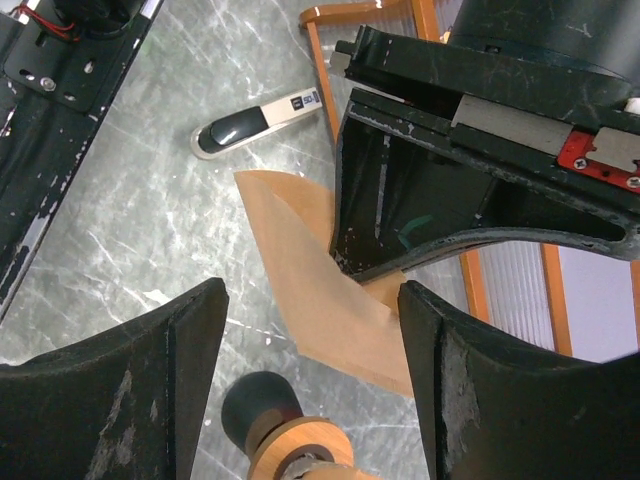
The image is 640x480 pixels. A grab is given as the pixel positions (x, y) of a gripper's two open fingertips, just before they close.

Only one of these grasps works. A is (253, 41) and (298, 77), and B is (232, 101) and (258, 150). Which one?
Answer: B

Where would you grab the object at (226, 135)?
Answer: [[251, 99], [268, 142]]

